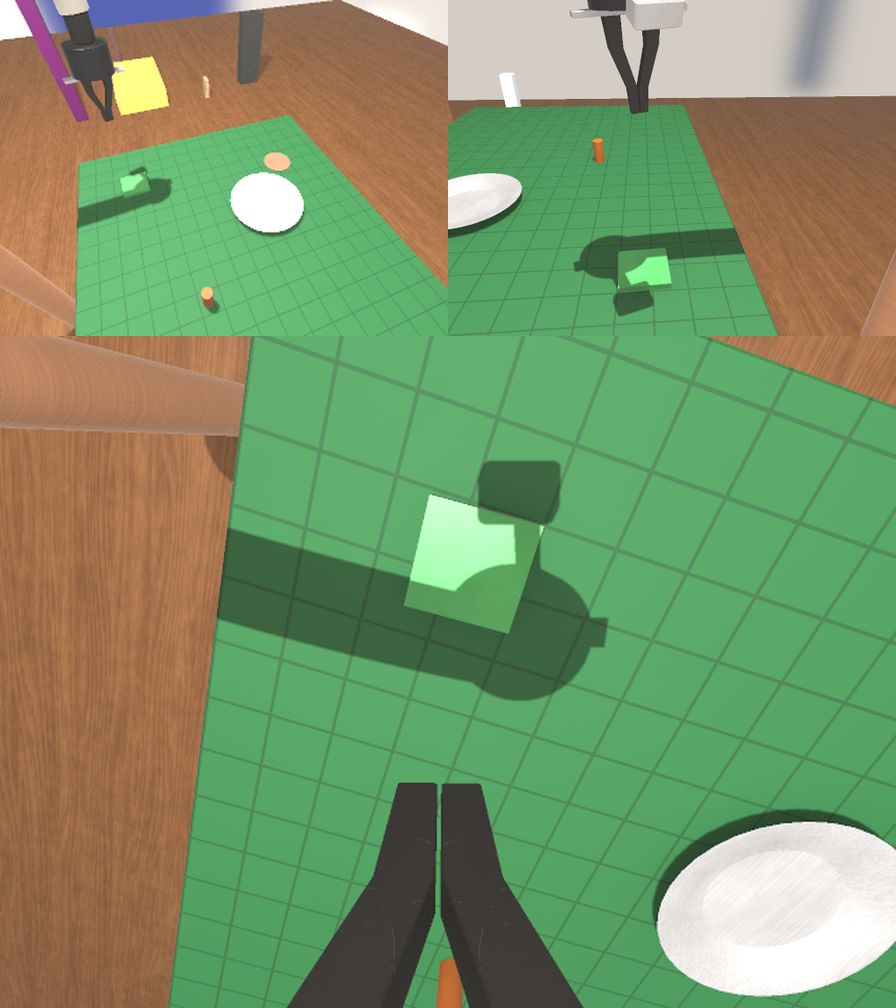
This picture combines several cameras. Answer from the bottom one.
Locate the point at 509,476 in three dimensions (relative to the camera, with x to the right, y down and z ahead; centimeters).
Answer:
(3.9, -12.4, 32.4)

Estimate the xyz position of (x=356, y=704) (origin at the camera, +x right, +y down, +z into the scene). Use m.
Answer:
(-0.072, 0.026, 0.398)

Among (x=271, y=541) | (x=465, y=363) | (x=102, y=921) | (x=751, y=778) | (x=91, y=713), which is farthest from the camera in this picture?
(x=102, y=921)

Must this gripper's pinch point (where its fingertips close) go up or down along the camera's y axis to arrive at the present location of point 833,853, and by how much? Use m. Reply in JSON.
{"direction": "down", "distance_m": 0.117}

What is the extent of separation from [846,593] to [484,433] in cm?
26.2

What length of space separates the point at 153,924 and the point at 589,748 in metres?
2.128

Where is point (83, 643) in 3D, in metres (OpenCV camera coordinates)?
(-1.034, -0.081, 1.445)

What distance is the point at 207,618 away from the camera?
1392 millimetres

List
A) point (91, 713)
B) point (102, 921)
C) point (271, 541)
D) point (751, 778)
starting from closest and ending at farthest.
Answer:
point (271, 541) < point (751, 778) < point (91, 713) < point (102, 921)

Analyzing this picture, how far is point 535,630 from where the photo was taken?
0.364 meters

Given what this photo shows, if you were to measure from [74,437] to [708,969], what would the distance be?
1.597 m

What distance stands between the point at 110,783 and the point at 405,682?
66.05 inches

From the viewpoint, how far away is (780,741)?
0.388 metres

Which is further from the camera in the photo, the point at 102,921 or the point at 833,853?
the point at 102,921

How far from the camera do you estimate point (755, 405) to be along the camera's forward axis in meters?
0.300

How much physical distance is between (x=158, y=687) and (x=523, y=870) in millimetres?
1385

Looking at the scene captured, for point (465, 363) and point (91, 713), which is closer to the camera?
point (465, 363)

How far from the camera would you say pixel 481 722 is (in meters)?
0.398

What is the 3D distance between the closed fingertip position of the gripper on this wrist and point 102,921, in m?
2.394

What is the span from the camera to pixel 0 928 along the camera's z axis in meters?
1.971

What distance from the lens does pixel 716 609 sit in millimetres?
350

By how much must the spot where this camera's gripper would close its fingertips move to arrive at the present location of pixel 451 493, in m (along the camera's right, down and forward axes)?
(0.004, -0.147, 0.207)

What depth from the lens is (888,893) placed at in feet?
1.387

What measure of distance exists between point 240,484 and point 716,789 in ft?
1.382

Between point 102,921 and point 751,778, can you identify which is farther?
point 102,921

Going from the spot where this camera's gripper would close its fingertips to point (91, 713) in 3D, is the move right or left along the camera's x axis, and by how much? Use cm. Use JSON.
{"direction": "left", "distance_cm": 107.4}

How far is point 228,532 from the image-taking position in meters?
0.349
